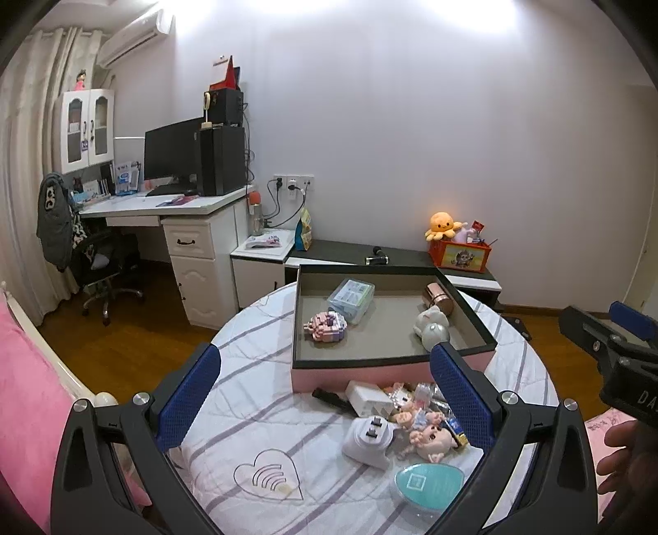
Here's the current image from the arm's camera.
[INFO] farther from camera (the striped table cover vs the big-eared doll): striped table cover
[INFO] gripper opening for the pink block toy (cm): 6
[INFO] deeper of the white charger and the rose-gold cylinder: rose-gold cylinder
[INFO] the orange toy crate range from camera (cm): 124
[INFO] the white plug adapter depth (cm): 19
[INFO] depth order the monitor vs the pink block toy - farther: monitor
